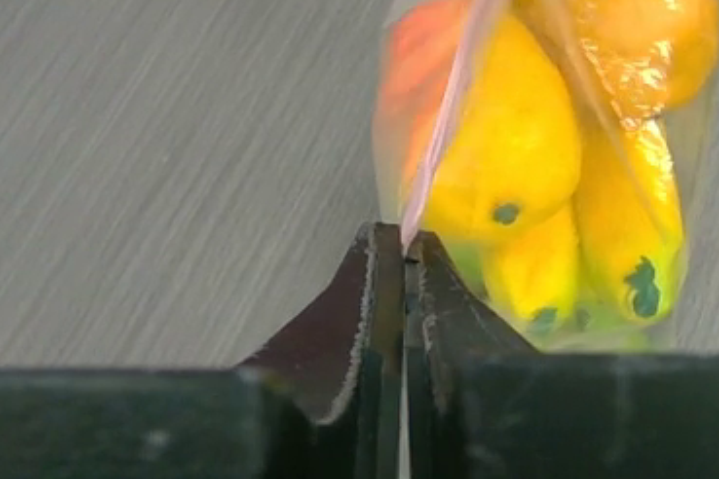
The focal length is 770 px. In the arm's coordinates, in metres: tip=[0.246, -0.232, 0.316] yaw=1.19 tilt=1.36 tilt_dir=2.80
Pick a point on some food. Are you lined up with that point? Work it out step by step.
Food: pixel (626, 203)
Going straight down, the gripper lands at: (514, 434)
Gap right in the picture ≈ 0.051 m
Gap up in the picture ≈ 0.037 m
Picture right, in the arm's axes = (cos(yaw), sin(yaw)) = (cos(1.19), sin(1.19)) = (0.372, 0.928)
Picture up, in the arm's axes = (-sin(yaw), cos(yaw)) = (-0.928, 0.372)
Move = gap right * picture right + gap up * picture up = 0.051 * (0.372, 0.928) + 0.037 * (-0.928, 0.372) = (-0.015, 0.061) m
New position = tip + move = (0.246, -0.232) + (-0.015, 0.061) = (0.231, -0.171) m
Length of the move = sqrt((-0.015)^2 + 0.061^2) = 0.063 m
Lined up (within 0.02 m)? 0.063 >= 0.02, so no
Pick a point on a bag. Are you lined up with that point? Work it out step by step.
Bag: pixel (544, 115)
Going straight down, the gripper lands at: (514, 434)
Gap right in the picture ≈ 0.029 m
Gap up in the picture ≈ 0.051 m
Picture right, in the arm's axes = (cos(yaw), sin(yaw)) = (cos(1.19), sin(1.19)) = (0.372, 0.928)
Picture up, in the arm's axes = (-sin(yaw), cos(yaw)) = (-0.928, 0.372)
Move = gap right * picture right + gap up * picture up = 0.029 * (0.372, 0.928) + 0.051 * (-0.928, 0.372) = (-0.037, 0.046) m
New position = tip + move = (0.246, -0.232) + (-0.037, 0.046) = (0.209, -0.186) m
Length of the move = sqrt((-0.037)^2 + 0.046^2) = 0.059 m
Lined up (within 0.02 m)? 0.059 >= 0.02, so no
